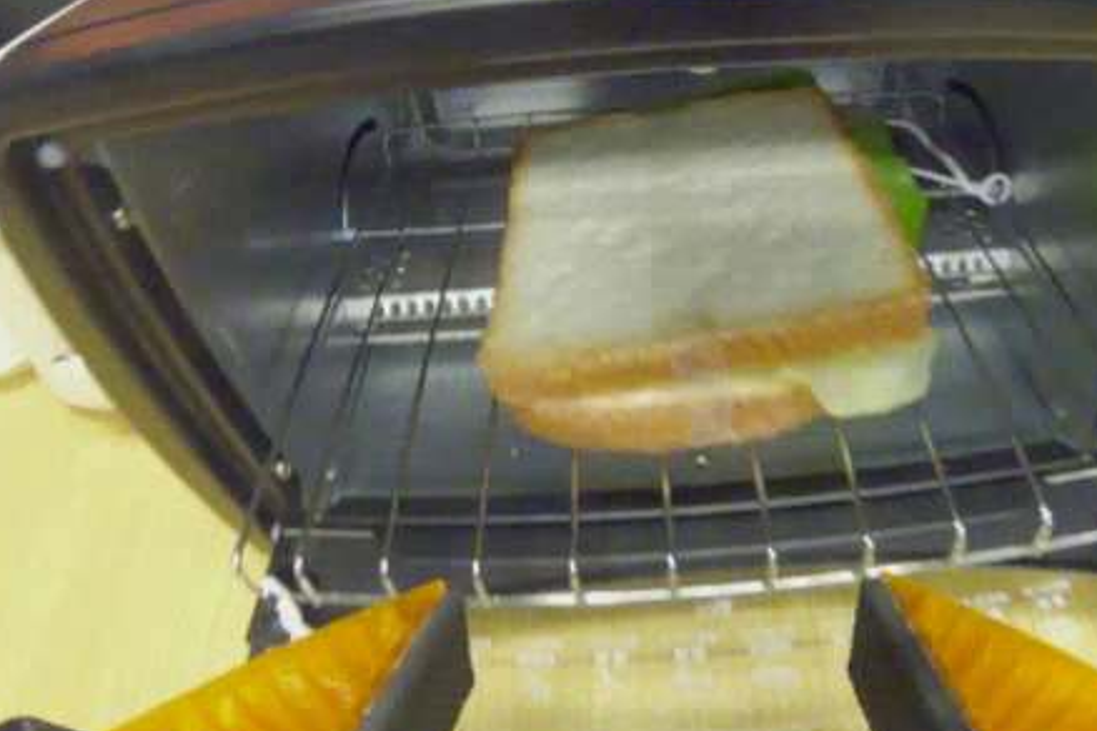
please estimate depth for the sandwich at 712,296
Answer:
17.5 cm
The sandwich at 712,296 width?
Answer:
9.8 cm
